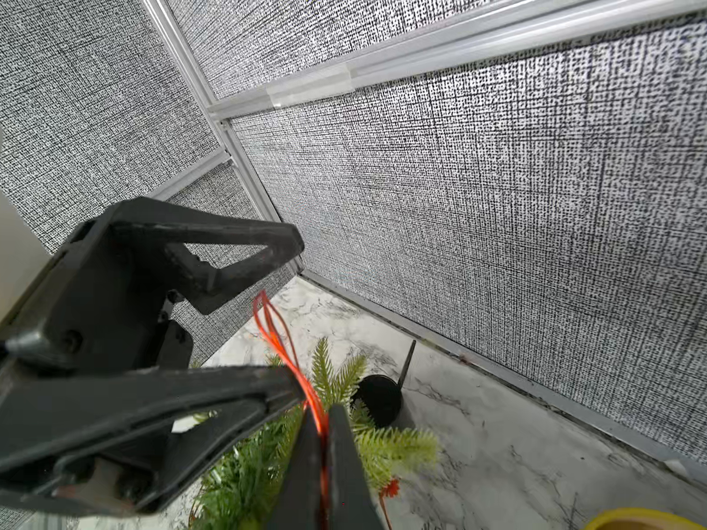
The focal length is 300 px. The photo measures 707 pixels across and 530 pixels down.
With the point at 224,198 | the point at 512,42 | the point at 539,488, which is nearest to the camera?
the point at 512,42

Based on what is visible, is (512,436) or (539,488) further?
(512,436)

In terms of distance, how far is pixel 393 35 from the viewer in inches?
12.25

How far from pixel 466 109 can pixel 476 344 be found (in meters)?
0.373

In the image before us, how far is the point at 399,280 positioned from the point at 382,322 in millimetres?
138

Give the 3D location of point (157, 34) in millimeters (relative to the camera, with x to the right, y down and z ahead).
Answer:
(-413, -453, 572)

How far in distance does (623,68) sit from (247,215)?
762 millimetres

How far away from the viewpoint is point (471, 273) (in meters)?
0.443

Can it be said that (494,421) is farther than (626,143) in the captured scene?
Yes

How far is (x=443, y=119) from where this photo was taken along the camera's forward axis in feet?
1.095

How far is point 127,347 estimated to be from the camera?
0.107m

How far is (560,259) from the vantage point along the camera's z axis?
1.113 feet

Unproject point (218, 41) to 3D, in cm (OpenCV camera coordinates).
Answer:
(-25.1, -38.9, 51.8)

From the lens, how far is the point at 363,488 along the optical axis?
0.065 meters

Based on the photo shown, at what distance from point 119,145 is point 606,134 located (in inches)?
30.62

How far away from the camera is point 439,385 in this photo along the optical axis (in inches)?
21.46

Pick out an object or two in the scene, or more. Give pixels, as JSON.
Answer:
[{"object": "string lights", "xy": [278, 330]}]

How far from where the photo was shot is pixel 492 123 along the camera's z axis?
0.987 feet
